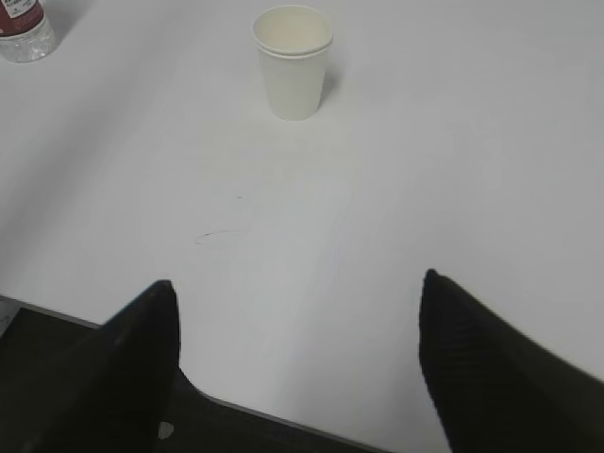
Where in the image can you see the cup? (293, 60)
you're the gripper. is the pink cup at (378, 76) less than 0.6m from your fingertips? I'd need a view that shows the pink cup, and this one doesn't.
